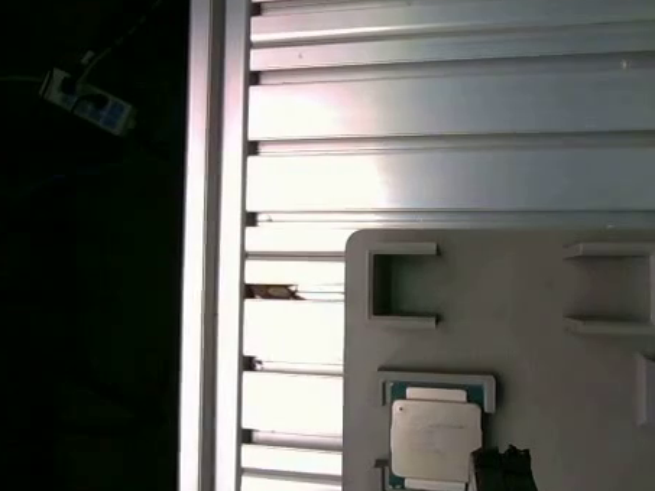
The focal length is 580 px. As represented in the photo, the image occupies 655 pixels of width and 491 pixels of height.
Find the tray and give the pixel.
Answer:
[550, 374]

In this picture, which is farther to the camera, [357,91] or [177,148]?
[177,148]

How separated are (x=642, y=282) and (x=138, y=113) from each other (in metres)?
1.18

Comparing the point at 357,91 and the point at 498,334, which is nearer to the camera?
the point at 498,334

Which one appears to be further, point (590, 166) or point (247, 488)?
point (247, 488)

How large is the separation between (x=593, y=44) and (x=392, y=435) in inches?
8.52

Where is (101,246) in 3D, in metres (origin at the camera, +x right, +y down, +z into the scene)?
(-0.491, 0.001, 1.247)

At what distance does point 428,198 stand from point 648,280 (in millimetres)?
109

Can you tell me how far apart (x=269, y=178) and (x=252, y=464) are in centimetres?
15.7

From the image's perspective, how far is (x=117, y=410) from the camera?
1220 mm

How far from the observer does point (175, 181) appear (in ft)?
3.96

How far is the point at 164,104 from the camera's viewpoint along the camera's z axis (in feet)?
4.04

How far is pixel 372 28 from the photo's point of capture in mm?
308

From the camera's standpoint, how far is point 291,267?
31.1cm

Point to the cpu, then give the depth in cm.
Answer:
(431, 444), 27.0 cm

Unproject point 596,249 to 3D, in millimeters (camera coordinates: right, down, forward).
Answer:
(114, 2, 242)

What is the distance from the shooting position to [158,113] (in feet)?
4.04

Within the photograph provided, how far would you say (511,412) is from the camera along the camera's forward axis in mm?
276

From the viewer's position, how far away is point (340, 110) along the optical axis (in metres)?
0.31
